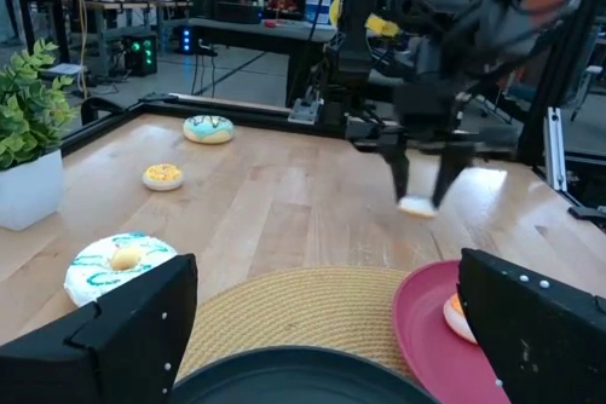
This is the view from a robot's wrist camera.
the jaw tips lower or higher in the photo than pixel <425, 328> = higher
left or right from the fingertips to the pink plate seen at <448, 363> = right
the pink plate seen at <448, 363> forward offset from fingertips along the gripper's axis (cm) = 12.5
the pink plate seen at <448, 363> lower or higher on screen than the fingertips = lower
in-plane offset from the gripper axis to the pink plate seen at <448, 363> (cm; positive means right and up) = [10.4, -15.5]
